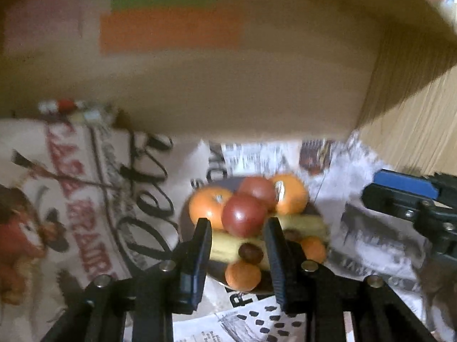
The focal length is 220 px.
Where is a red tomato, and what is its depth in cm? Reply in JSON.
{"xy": [244, 214], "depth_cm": 20.4}
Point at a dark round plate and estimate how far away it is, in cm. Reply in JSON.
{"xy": [216, 269], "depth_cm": 21.7}
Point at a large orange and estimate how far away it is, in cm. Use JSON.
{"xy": [208, 201], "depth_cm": 24.9}
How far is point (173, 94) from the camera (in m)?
0.310
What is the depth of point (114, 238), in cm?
23.7
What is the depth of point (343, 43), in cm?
33.5
